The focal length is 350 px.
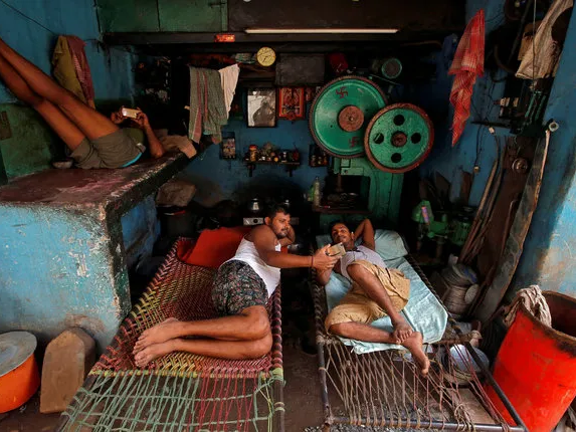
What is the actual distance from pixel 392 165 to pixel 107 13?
145 inches

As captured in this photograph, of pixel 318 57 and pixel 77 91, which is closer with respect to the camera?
pixel 77 91

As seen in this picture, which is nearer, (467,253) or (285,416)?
(285,416)

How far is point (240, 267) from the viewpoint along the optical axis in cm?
290

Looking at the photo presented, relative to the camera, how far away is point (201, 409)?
6.82ft

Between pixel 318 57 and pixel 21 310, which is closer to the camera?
pixel 21 310

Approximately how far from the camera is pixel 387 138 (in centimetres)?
416

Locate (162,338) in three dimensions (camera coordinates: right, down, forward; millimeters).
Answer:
(-850, 825, 2367)

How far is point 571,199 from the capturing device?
272cm

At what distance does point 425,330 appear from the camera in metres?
3.06

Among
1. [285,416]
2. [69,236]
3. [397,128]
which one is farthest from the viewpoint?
[397,128]

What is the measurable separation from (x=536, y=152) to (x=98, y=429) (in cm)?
368

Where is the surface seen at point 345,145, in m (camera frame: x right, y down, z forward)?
(0.70, -0.87, 4.32)

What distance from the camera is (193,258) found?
3.67 m

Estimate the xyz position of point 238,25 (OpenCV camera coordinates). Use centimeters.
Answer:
(-55, -211, 390)

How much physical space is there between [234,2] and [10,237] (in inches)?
125

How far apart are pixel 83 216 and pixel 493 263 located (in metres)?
3.51

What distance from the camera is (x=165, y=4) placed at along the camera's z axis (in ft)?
12.7

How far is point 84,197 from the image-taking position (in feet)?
7.69

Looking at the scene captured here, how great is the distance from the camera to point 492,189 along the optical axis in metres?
3.54

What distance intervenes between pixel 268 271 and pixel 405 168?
88.2 inches

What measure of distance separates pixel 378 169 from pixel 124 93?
11.0 ft

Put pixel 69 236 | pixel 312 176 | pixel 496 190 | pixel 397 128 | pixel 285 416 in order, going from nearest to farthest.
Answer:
pixel 69 236 < pixel 285 416 < pixel 496 190 < pixel 397 128 < pixel 312 176
